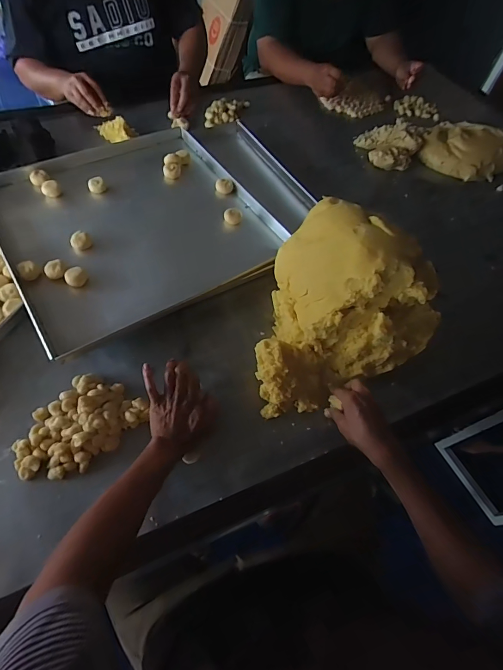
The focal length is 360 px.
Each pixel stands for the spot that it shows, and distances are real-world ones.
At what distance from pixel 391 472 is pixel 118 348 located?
1.572 feet

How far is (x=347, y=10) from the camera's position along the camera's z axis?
1180mm

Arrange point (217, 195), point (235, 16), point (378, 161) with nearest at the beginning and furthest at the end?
1. point (217, 195)
2. point (378, 161)
3. point (235, 16)

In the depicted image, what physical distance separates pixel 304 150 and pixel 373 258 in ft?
2.48

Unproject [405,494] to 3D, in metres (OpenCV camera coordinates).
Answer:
(0.202, 0.210, 0.477)

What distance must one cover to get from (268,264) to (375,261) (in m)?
0.21

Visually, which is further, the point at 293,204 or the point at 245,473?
the point at 293,204

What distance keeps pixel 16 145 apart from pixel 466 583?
120.9cm

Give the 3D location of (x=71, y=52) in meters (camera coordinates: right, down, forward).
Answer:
(-0.519, -0.813, 1.042)

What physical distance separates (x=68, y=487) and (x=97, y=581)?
0.23 meters

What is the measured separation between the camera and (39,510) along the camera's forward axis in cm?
51.4

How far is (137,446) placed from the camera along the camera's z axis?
0.58 meters

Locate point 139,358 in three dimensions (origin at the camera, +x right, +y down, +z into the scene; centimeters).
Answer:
(-20.0, 4.2, 64.4)

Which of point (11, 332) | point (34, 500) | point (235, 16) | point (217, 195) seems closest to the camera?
point (34, 500)

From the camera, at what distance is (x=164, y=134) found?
38.00 inches

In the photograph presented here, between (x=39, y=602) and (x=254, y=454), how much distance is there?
340mm

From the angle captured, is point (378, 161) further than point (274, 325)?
Yes

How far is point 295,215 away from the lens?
36.70 inches

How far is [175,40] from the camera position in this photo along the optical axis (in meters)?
1.12

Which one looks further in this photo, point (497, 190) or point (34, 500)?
point (497, 190)

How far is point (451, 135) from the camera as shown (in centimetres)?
101.3

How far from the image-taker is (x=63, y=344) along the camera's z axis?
2.025 feet

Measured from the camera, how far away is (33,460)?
0.54 meters
